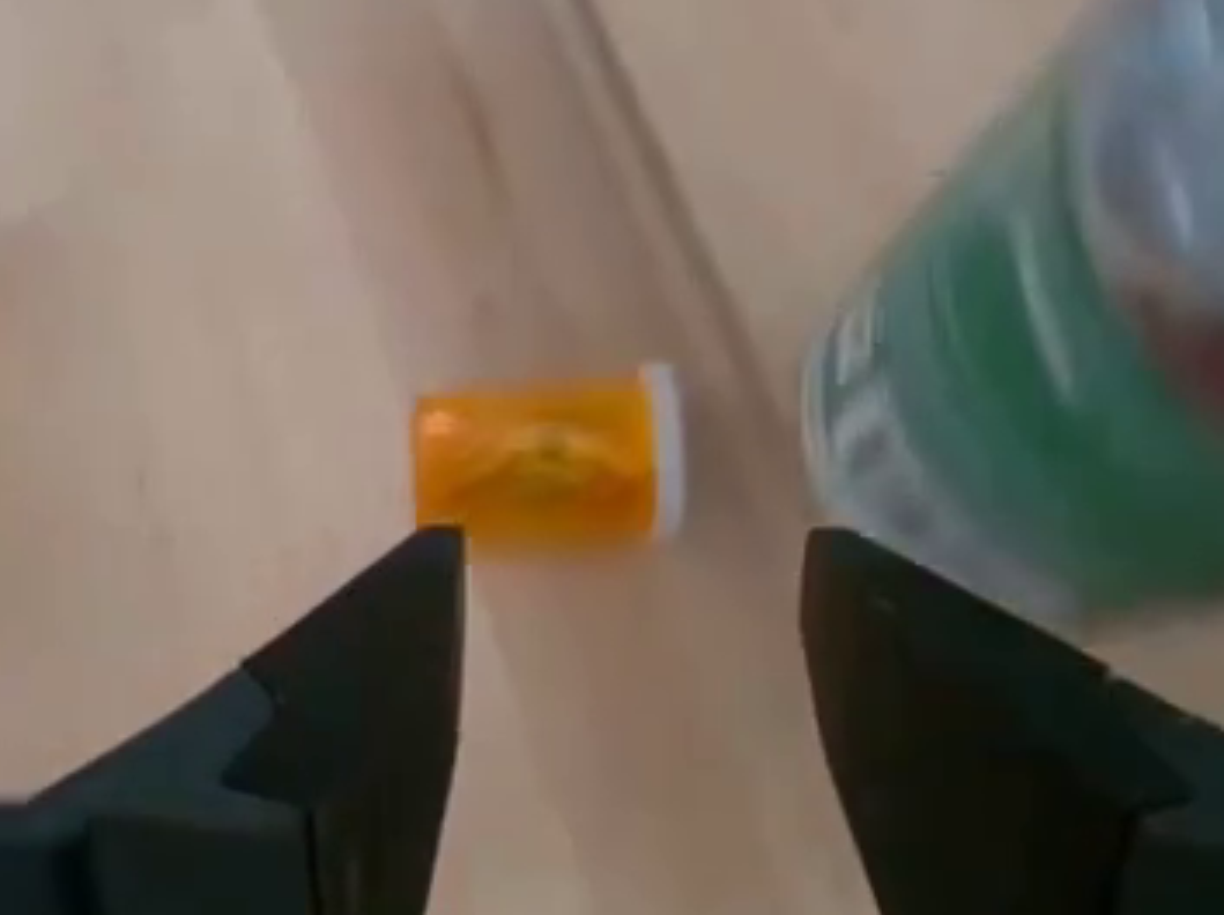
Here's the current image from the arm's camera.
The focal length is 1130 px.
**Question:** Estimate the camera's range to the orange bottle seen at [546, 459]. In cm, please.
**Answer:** 28.2 cm.

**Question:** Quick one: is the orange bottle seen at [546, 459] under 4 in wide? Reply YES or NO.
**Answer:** YES.

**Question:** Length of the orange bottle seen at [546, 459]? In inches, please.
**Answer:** 2.7 in.

